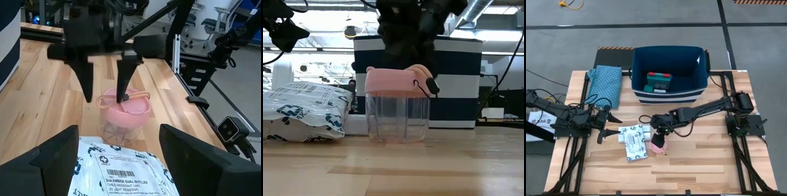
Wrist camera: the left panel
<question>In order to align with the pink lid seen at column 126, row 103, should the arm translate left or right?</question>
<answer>right</answer>
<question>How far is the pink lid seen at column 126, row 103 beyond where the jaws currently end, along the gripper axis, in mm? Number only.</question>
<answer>201</answer>
